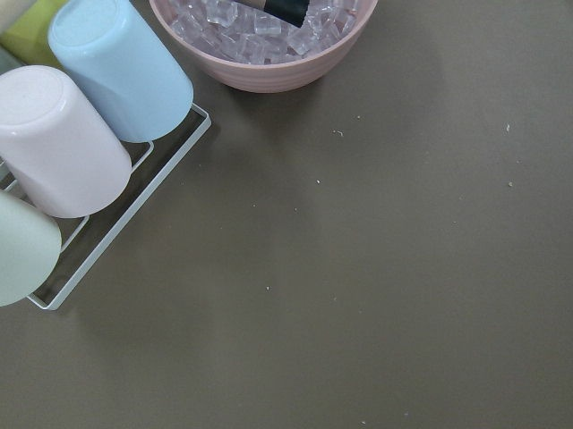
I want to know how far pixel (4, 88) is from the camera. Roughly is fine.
about 10 in
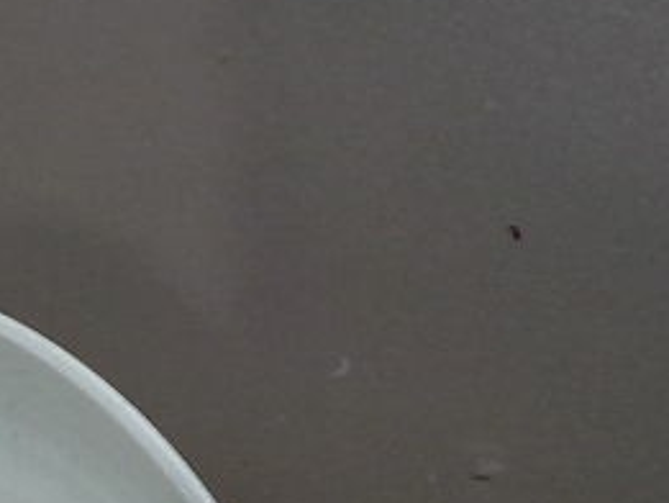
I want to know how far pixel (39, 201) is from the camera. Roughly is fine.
about 10 in
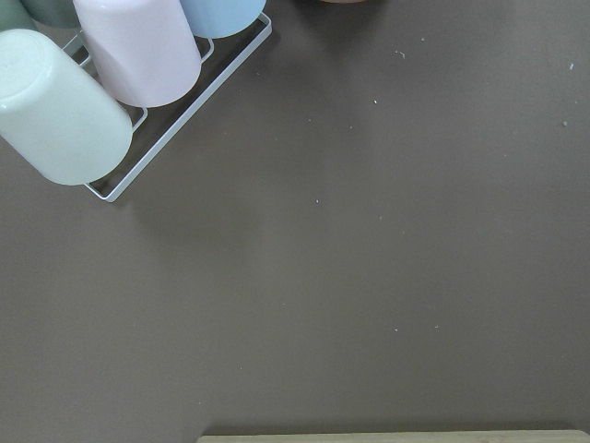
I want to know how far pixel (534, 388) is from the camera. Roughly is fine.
about 15 in
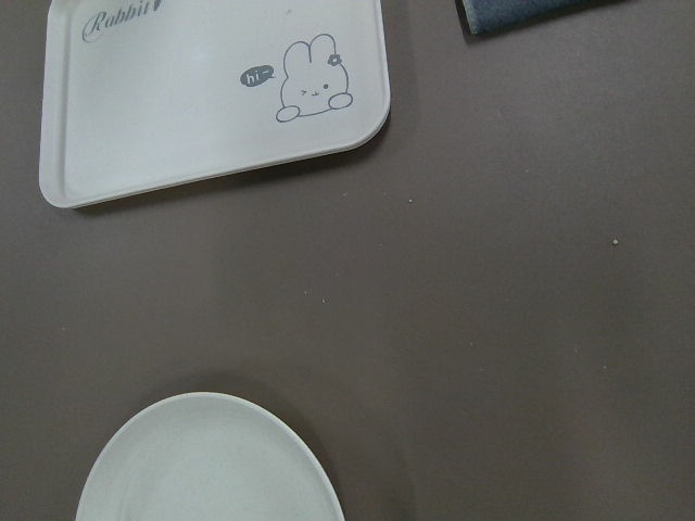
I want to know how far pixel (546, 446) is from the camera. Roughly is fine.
about 11 in
